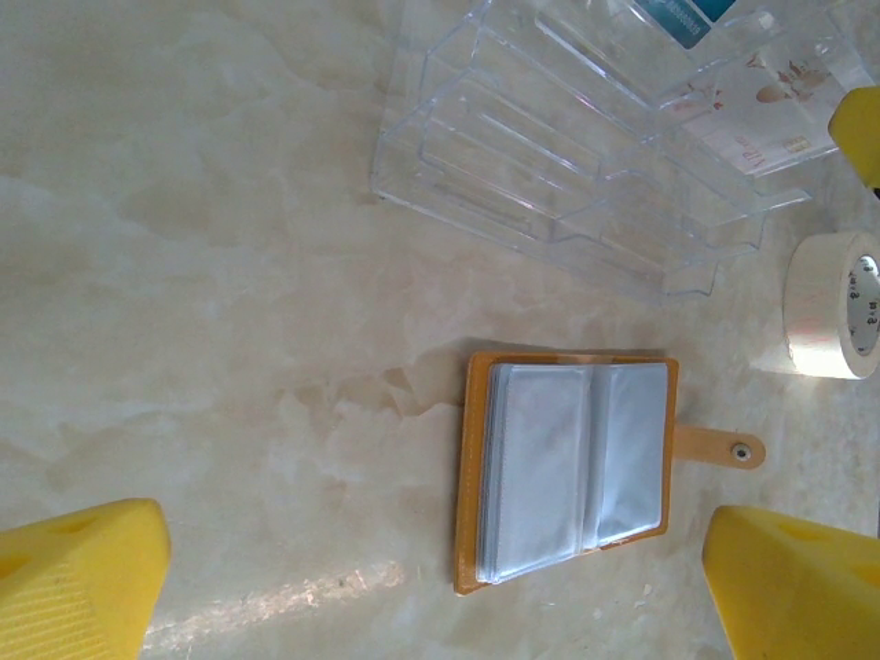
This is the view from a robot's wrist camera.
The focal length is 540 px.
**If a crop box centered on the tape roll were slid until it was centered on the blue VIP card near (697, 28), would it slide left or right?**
left

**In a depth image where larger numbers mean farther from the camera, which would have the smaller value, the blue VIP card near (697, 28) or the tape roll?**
the blue VIP card

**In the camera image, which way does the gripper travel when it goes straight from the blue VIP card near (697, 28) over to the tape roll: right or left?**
right

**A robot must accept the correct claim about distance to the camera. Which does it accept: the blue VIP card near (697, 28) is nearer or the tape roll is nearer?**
the blue VIP card is nearer

